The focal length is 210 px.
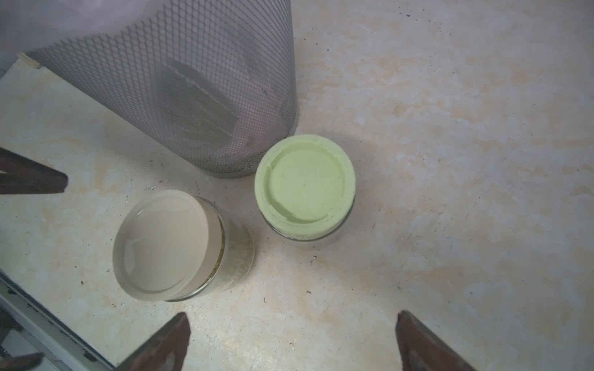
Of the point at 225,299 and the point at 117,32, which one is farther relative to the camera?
the point at 225,299

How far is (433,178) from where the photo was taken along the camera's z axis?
249mm

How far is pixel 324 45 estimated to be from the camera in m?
0.330

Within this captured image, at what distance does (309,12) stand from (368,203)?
32.6 cm

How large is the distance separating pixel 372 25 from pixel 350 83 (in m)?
0.107

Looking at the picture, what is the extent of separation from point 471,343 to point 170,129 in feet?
1.101

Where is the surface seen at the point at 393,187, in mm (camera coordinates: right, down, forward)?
(121, -12, 253)

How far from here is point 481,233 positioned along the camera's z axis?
0.741ft

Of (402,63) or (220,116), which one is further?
(402,63)

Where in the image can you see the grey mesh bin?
(208, 96)

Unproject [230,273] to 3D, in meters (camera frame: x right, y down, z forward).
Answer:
(-0.059, 0.065, 0.192)

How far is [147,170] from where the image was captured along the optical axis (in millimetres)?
311

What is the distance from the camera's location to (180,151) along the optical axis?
0.721 ft

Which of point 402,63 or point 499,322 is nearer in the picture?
point 499,322

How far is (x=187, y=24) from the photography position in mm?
121

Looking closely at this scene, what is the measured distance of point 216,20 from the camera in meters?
0.130

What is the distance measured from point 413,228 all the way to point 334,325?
0.436 feet

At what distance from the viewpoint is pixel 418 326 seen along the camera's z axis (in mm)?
80
